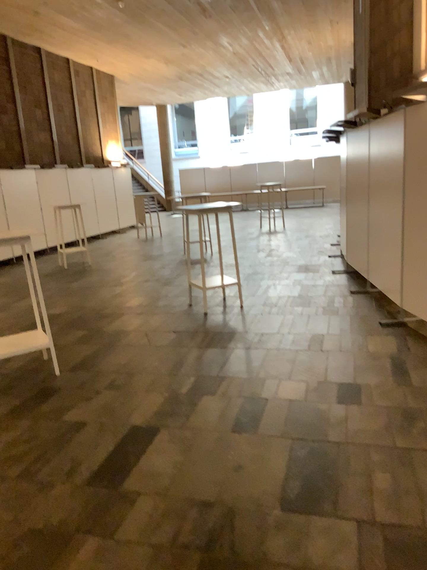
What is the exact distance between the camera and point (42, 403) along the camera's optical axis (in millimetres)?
3469

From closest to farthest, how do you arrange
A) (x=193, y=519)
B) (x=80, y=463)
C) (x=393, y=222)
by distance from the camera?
(x=193, y=519) < (x=80, y=463) < (x=393, y=222)

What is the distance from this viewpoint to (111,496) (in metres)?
2.35

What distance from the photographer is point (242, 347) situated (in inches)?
168

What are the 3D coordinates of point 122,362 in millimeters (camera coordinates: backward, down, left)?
(-4113, 731, 785)

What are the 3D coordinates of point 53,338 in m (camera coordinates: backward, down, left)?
(-4.77, 0.60, 1.61)

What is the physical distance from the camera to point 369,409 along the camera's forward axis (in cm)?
301

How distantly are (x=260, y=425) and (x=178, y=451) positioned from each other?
1.79 ft

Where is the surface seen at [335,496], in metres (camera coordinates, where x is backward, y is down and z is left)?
(-2.22, 1.02, -0.58)

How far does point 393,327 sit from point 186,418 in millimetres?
2369

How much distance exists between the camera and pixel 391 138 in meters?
4.48

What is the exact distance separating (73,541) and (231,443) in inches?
39.4

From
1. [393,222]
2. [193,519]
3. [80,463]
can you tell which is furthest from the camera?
[393,222]

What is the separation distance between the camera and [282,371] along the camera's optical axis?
12.1 ft

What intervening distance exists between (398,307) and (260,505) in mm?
2993

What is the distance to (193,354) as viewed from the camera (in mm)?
4203

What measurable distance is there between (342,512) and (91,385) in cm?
222

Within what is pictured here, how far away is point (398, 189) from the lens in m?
4.38

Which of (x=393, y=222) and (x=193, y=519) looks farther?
(x=393, y=222)

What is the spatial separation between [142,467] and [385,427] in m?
1.42

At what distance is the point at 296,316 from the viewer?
495cm
